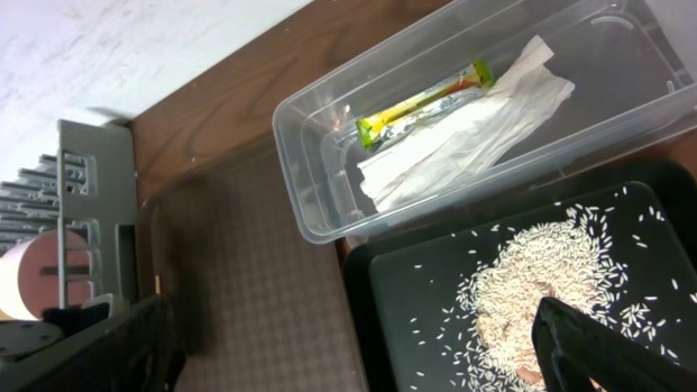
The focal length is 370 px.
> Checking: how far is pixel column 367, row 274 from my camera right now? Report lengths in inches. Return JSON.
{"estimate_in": 14}
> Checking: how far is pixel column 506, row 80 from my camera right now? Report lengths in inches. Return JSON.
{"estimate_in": 13}
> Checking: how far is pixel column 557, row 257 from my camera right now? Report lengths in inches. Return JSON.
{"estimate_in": 12}
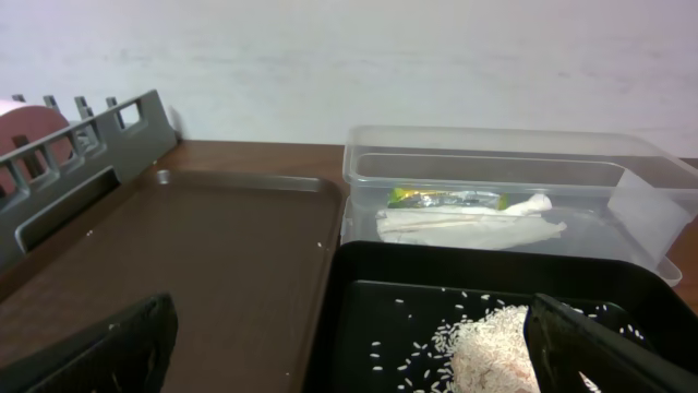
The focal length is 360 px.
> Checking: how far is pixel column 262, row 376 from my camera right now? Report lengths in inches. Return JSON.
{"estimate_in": 10}
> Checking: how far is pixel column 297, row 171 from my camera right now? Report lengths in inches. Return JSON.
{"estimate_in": 21}
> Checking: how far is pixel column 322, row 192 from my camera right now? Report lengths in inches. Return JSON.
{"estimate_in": 19}
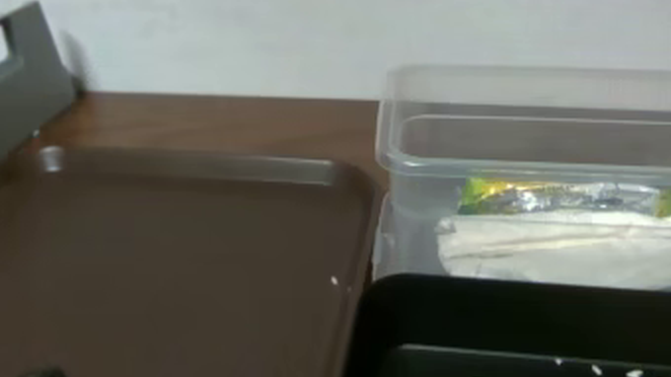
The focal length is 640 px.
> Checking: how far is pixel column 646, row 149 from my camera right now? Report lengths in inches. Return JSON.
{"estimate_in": 17}
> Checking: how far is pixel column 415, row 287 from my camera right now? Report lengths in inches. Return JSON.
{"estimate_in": 13}
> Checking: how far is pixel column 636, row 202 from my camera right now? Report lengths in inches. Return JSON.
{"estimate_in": 15}
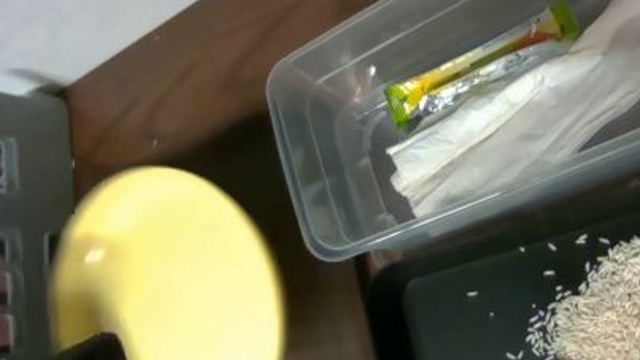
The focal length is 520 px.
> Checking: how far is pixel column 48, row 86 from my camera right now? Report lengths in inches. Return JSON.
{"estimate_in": 24}
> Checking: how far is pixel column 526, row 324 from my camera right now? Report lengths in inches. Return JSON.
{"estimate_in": 12}
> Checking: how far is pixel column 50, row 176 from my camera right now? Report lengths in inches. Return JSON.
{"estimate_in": 22}
